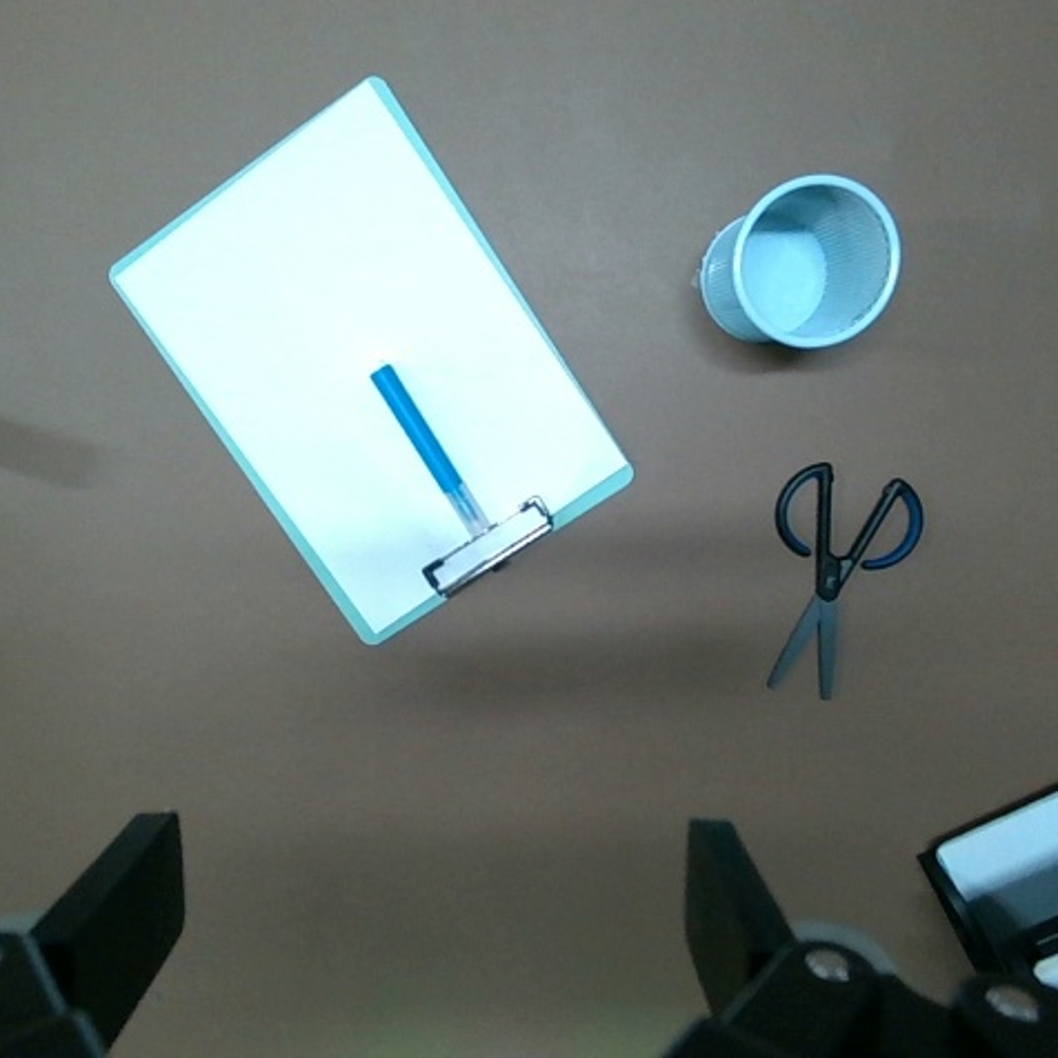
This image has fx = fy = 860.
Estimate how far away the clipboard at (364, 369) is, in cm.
57.8
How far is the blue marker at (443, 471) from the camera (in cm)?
57.3
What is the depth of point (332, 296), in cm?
56.6
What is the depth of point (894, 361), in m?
0.559
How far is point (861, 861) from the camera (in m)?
0.619
